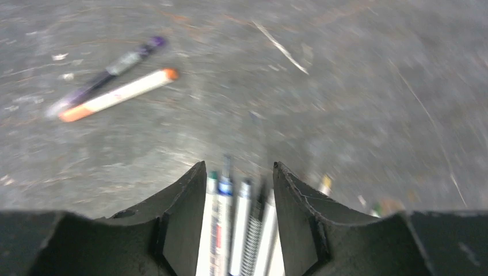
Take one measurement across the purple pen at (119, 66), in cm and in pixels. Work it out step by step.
Actual span ≈ 14.5 cm
Edges: (49, 116), (161, 37)
Span in pixels = √((161 − 49)² + (116 − 37)²) = 137 px
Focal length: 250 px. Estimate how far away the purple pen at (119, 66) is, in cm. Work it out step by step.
Depth = focal length × actual span / span in pixels = 250 × 14.5 / 137 = 26.5 cm
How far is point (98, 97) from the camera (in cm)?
25.1
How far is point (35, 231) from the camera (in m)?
0.033
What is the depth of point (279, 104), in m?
0.223
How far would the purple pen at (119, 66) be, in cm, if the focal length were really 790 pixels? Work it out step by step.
Depth = focal length × actual span / span in pixels = 790 × 14.5 / 137 = 83.6 cm
